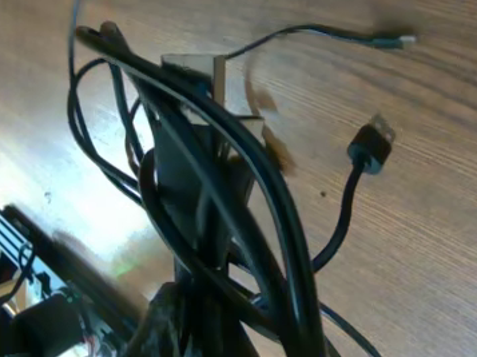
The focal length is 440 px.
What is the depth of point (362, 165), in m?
0.271
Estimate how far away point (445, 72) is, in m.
0.234
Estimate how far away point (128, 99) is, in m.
0.402
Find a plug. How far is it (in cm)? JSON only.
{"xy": [369, 149], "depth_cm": 26.6}
